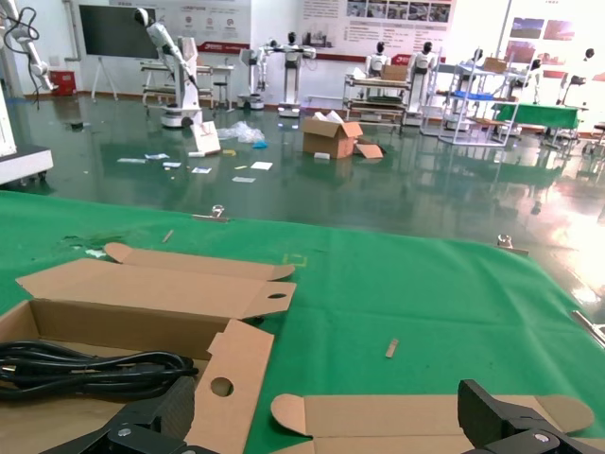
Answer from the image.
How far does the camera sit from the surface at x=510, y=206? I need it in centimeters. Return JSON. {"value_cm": 294.0}
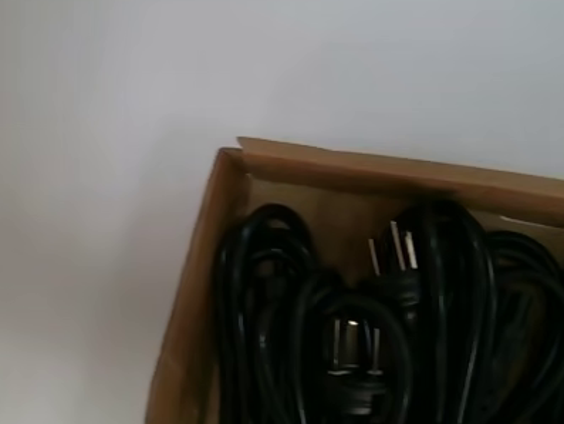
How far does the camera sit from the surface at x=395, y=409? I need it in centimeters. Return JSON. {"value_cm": 21.6}
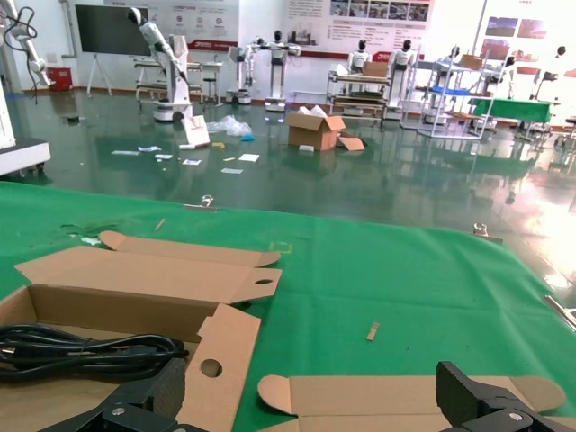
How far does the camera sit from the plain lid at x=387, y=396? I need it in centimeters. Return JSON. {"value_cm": 36.2}
